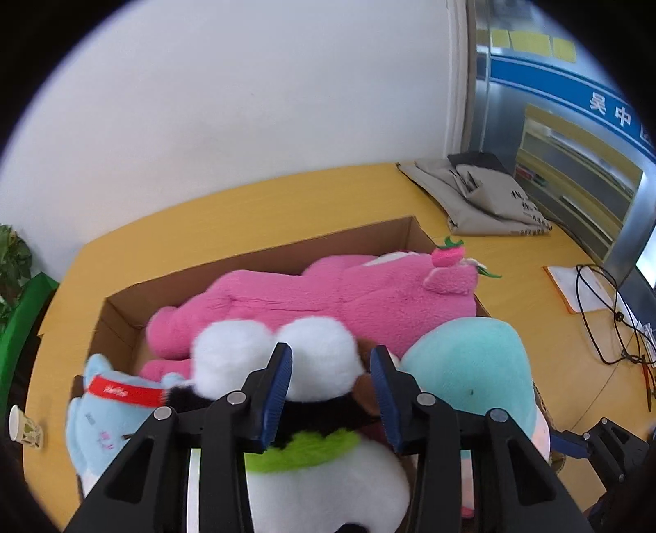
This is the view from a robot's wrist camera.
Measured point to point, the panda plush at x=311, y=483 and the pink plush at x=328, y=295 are 145 mm apart.
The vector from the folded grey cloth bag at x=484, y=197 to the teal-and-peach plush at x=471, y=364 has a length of 436 mm.
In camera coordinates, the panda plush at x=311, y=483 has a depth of 94 mm.
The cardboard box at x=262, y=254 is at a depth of 281 mm.
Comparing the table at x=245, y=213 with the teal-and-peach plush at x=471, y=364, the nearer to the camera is the teal-and-peach plush.
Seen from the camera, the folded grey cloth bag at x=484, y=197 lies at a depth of 413 mm.
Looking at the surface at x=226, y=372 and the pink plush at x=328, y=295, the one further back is the pink plush at x=328, y=295.
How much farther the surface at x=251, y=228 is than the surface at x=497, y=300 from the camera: 154 mm.
